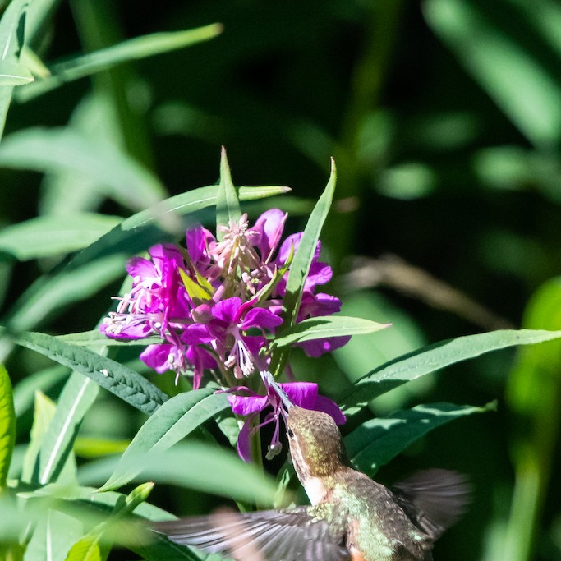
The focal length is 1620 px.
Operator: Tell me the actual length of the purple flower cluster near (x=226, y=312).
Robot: 6.1cm.
